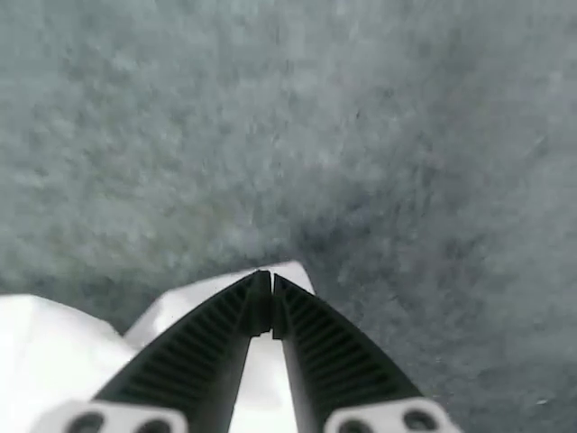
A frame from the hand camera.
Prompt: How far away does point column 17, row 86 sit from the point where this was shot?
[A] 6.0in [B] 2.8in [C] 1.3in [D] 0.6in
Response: [A] 6.0in

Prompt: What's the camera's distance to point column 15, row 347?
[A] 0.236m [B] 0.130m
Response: [B] 0.130m

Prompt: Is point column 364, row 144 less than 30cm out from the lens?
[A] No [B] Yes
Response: [B] Yes

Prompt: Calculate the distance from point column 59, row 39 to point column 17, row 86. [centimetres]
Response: 2.4cm

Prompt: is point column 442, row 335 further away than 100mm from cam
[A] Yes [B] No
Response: [A] Yes

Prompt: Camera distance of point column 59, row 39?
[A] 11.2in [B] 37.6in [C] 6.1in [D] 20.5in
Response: [C] 6.1in

